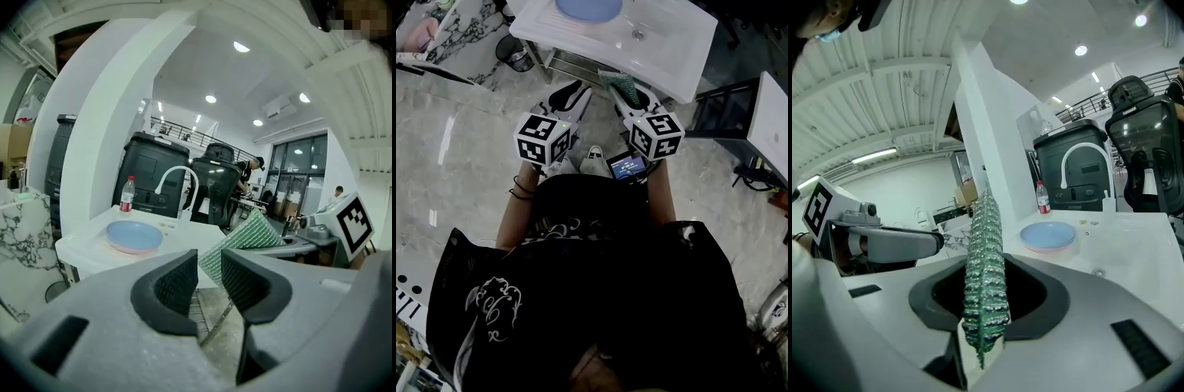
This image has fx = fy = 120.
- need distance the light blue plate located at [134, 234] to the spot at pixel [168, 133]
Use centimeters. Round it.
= 646
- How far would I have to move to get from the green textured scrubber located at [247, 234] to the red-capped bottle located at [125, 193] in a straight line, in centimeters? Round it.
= 63
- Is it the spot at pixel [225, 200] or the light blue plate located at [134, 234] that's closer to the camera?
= light blue plate located at [134, 234]
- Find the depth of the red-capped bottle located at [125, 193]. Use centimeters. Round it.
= 58
